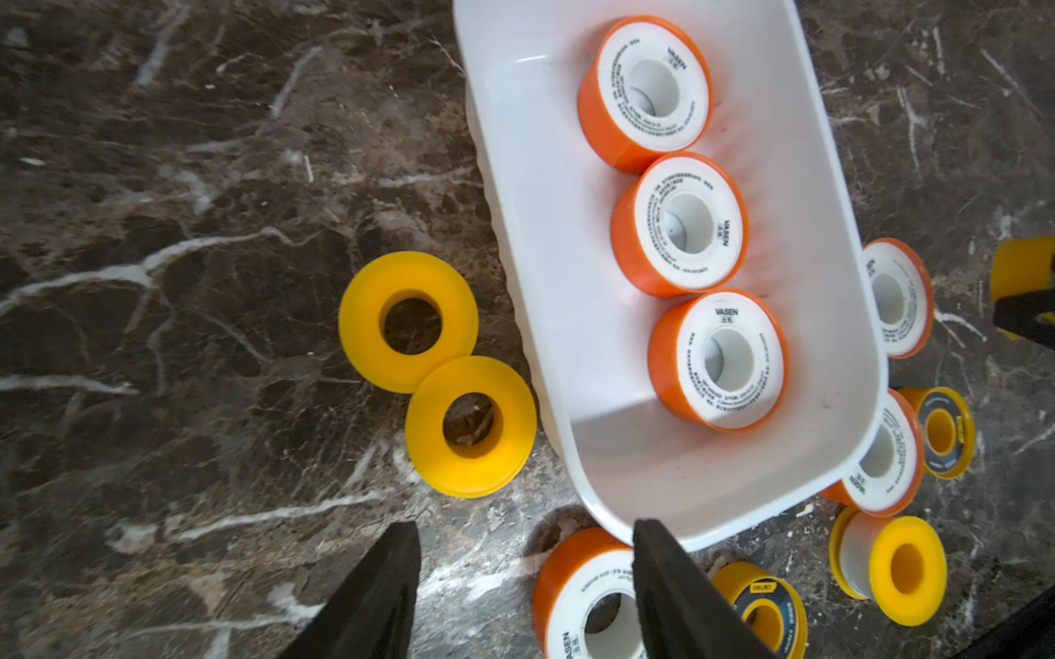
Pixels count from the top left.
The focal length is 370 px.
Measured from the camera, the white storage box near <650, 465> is 196 mm away.
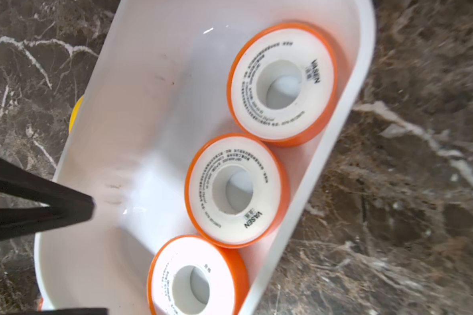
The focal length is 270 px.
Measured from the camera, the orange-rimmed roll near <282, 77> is 189 mm away.
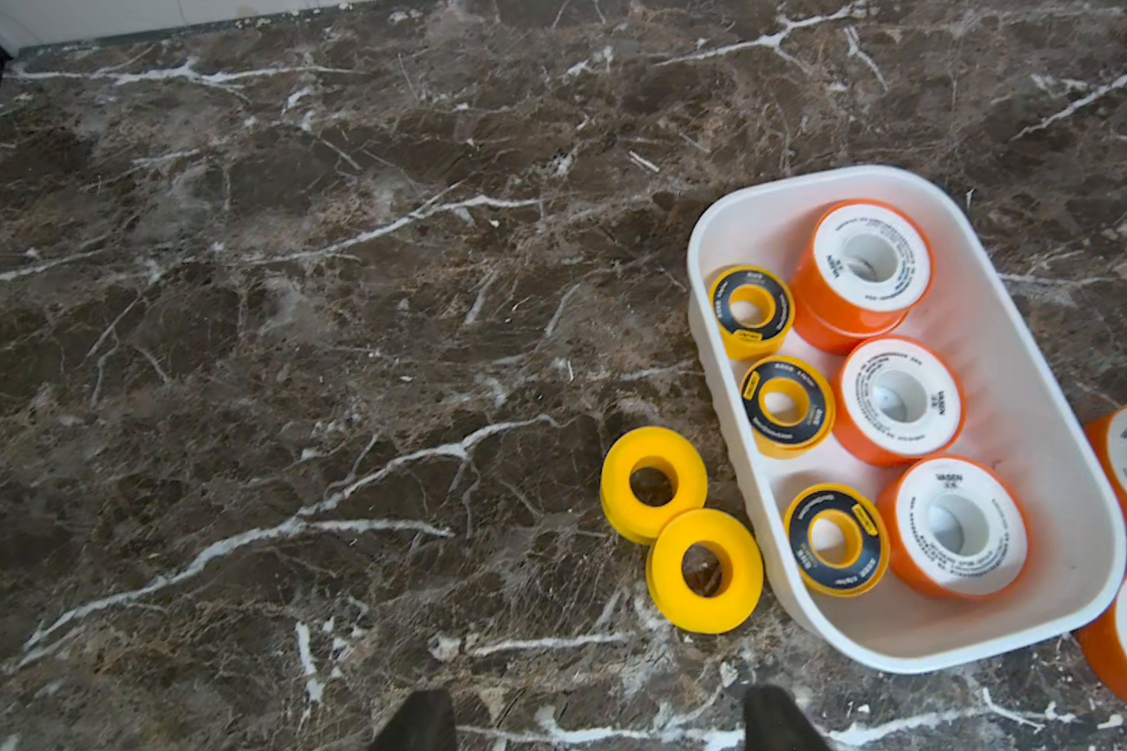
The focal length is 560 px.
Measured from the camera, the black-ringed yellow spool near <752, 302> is 363 mm away.
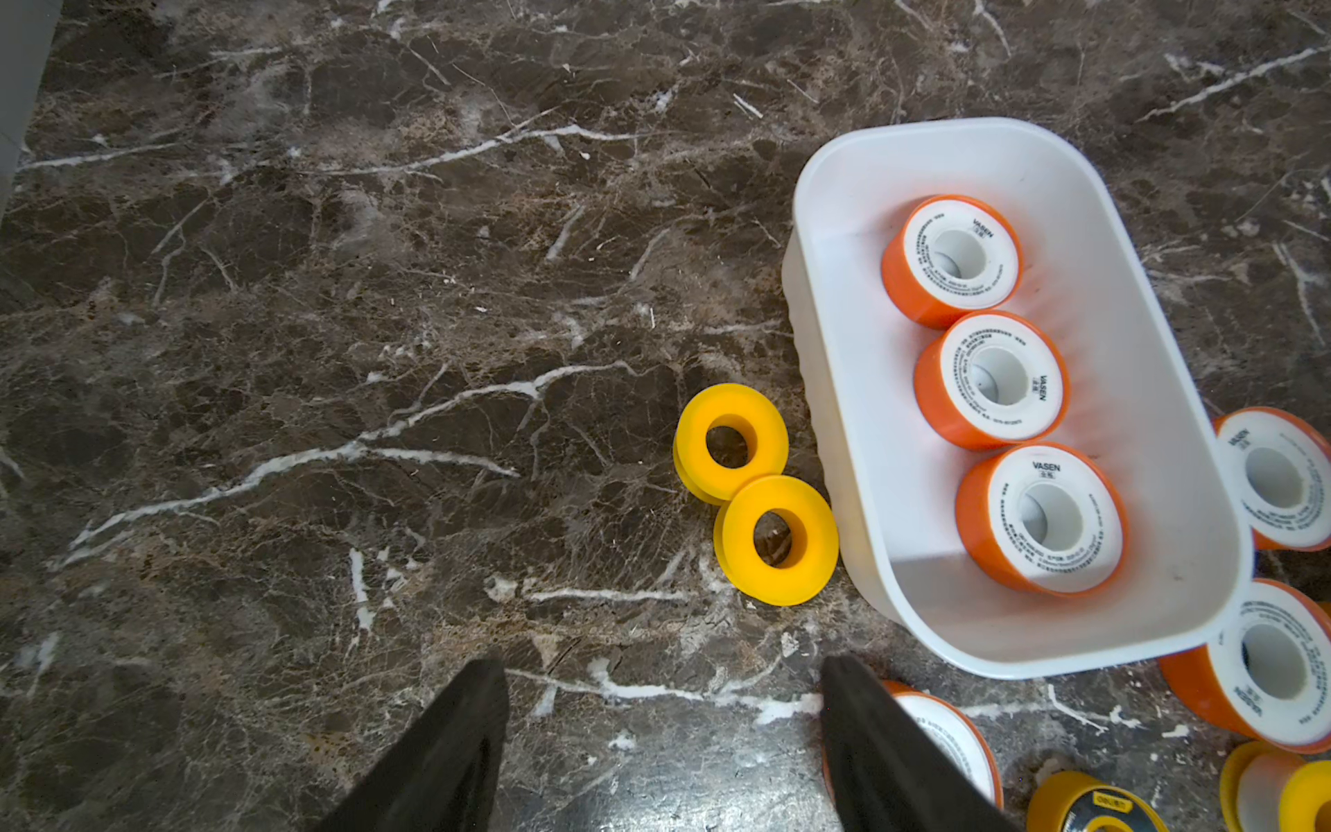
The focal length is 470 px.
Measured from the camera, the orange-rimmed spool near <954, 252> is 280 mm away.
